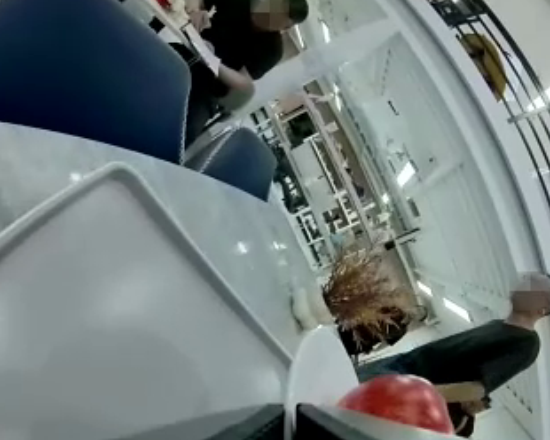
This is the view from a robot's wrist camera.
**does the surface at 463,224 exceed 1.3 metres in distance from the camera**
yes

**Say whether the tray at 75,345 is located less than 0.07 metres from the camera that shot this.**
no

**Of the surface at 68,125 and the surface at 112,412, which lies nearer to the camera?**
the surface at 112,412

